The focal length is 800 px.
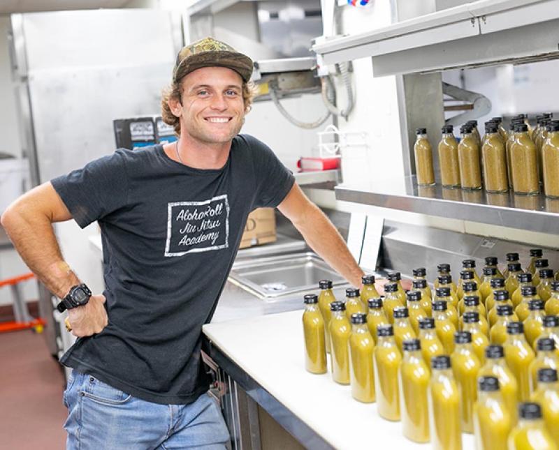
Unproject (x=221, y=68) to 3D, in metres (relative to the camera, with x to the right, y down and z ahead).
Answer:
(-0.20, -0.52, 2.69)

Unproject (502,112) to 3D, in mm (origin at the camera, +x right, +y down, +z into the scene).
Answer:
(1319, -665, 4746)

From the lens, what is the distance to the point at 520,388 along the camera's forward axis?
172cm

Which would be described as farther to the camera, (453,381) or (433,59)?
(433,59)

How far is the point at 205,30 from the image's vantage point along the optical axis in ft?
17.1

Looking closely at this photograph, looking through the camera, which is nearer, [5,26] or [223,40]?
[223,40]

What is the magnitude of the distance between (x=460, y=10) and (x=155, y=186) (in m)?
1.16

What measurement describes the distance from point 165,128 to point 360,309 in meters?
2.95

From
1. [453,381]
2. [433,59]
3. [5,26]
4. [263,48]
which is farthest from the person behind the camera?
[5,26]

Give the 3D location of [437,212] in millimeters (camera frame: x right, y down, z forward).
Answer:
(447, -36, 2271)

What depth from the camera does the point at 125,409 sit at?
2598 millimetres

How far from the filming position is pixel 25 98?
17.4ft

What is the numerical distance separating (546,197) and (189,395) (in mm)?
1329

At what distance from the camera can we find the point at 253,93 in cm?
300

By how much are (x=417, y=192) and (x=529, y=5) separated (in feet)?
2.84

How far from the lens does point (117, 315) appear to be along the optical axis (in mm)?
2660

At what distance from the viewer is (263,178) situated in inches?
114

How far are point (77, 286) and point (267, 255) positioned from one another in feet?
6.24

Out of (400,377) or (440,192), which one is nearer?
(400,377)

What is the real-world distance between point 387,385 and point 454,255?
4.33 feet

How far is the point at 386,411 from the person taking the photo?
1.88 metres

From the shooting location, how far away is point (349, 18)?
3799 millimetres

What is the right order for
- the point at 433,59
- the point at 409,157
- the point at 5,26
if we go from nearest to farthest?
1. the point at 433,59
2. the point at 409,157
3. the point at 5,26
